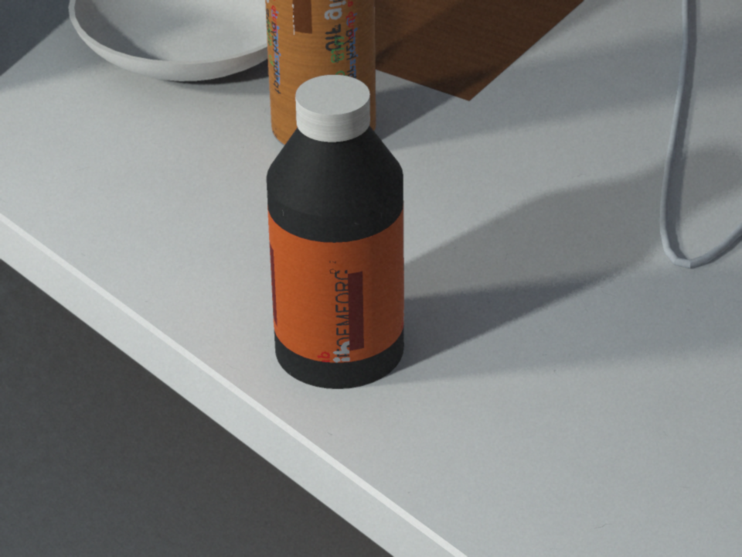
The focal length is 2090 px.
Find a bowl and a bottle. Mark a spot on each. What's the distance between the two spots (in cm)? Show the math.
Bowl: pixel (175, 35), depth: about 113.1 cm
Bottle: pixel (336, 241), depth: about 85.4 cm
Offset across the image: about 14.8 cm
Depth offset = 113.1 - 85.4 = 27.7 cm
Distance = sqrt(offset across the image^2 + depth offset^2) = sqrt(14.8^2 + 27.7^2) = 31.4 cm
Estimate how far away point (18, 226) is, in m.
1.00
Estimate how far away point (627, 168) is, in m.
1.03
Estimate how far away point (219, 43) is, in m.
1.12
